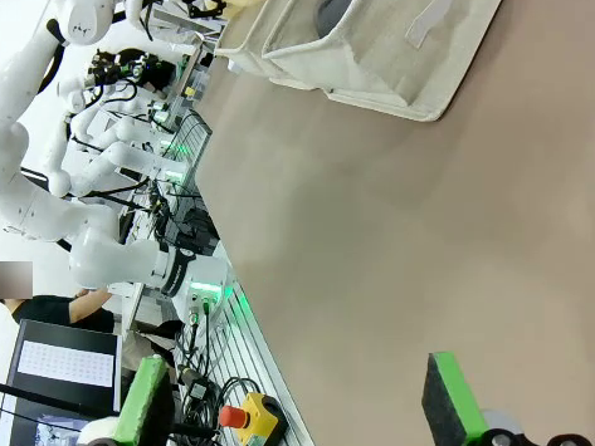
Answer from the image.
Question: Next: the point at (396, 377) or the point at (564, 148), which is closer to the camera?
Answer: the point at (564, 148)

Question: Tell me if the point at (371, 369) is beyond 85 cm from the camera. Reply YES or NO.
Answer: NO

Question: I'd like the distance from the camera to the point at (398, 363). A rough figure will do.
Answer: 36 cm

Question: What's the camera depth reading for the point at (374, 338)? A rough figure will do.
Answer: 40 cm

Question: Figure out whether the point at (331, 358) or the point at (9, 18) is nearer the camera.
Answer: the point at (331, 358)

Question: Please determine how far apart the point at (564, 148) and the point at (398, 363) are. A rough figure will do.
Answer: 21 cm

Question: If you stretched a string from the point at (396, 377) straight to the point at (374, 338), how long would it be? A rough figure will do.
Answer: 5 cm

